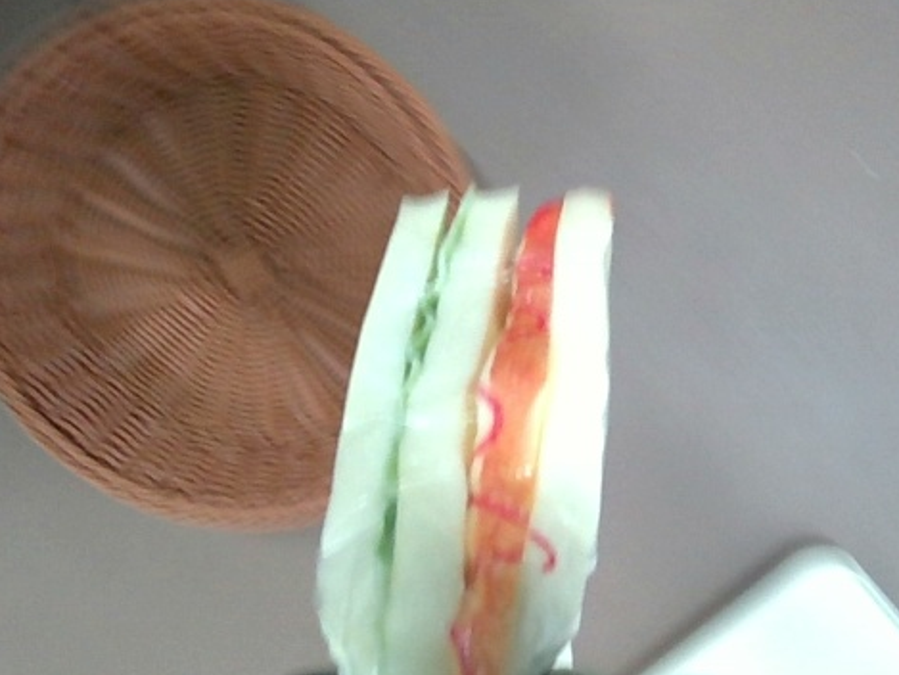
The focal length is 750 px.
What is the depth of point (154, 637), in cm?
49.9
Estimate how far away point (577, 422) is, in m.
0.13
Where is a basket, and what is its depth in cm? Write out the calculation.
Location: (181, 181)
Edges: (79, 473), (285, 4)
Span in pixels = sqrt((285 - 79)^2 + (473 - 4)^2) = 512 px
True span: about 28.5 cm
Distance from the camera = focal length * true span / span in pixels = 750 * 28.5 / 512 = 41.7 cm
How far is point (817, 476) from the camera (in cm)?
49.4
